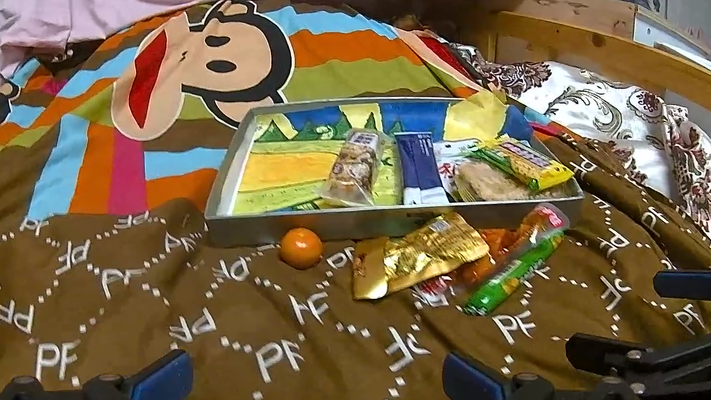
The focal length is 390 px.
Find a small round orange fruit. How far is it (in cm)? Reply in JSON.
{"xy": [301, 248], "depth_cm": 30.7}
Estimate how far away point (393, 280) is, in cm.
27.0
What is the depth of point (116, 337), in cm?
20.9
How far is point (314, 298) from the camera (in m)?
0.27
